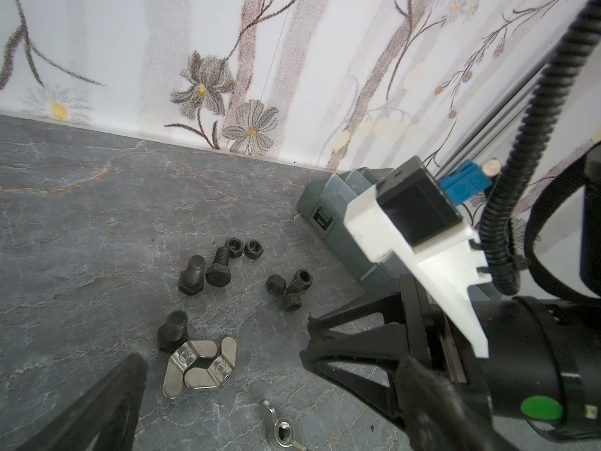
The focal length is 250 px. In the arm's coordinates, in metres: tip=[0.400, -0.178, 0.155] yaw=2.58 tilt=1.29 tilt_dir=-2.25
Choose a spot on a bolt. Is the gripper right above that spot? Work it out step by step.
Bolt: at (218, 271)
Going straight down, the gripper lands at: (196, 436)
Error right in the image ≈ -0.006 m, ignoring height (the point only appears right of the landing spot because of the viewpoint)
Error up in the image ≈ 0.120 m
Image right, in the arm's axes = (cos(yaw), sin(yaw)) = (cos(2.58), sin(2.58)) = (-0.846, 0.533)
Image up, in the arm's axes = (-sin(yaw), cos(yaw)) = (-0.533, -0.846)
Move = error right × image right + error up × image up = -0.006 × (-0.846, 0.533) + 0.120 × (-0.533, -0.846) = (-0.059, -0.105) m
New position = tip + move = (0.400, -0.178) + (-0.059, -0.105) = (0.341, -0.283) m
Length of the move = √((-0.059)² + (-0.105)²) = 0.120 m
Lined up (within 0.02 m)? 0.120 ≥ 0.02, so no
